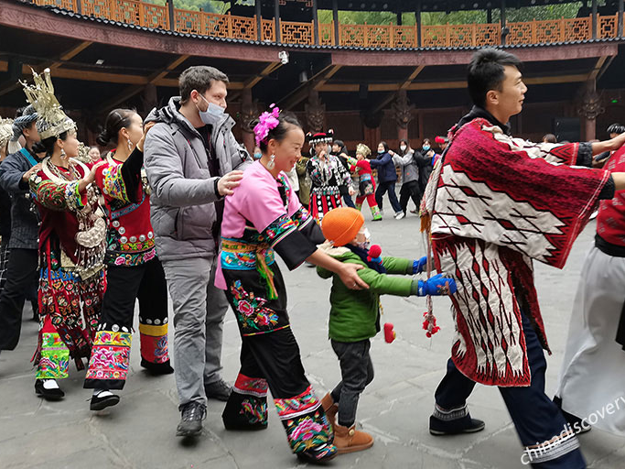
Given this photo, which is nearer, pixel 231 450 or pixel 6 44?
pixel 231 450

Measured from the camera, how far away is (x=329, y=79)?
58.0ft

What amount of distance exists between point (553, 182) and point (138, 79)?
14.2 meters

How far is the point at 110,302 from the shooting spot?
3139 mm

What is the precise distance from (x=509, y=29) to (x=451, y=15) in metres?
17.6

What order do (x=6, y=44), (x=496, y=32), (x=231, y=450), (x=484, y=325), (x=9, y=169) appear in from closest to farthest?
(x=484, y=325) < (x=231, y=450) < (x=9, y=169) < (x=6, y=44) < (x=496, y=32)

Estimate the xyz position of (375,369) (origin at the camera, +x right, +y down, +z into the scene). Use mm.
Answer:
(392, 837, 3439)

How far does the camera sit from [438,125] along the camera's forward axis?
2085 centimetres

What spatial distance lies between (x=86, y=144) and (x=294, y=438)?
15267 mm

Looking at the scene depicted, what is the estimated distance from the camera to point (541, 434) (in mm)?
1986

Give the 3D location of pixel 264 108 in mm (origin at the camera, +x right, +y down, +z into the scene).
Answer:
(-1557, -4037, 17806)

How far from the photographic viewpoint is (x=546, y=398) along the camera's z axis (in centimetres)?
206

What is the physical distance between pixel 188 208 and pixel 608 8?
859 inches

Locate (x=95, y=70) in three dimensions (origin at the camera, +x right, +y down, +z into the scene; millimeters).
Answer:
(-5385, -4079, 13804)

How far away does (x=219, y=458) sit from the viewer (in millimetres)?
2477

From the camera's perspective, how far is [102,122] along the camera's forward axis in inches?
620

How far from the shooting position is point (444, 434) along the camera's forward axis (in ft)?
8.40

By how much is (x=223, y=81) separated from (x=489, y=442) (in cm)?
211

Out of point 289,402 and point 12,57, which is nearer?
point 289,402

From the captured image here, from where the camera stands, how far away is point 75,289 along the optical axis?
3.39 m

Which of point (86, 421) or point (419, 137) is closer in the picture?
point (86, 421)

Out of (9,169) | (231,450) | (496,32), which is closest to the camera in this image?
(231,450)

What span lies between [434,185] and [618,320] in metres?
0.92
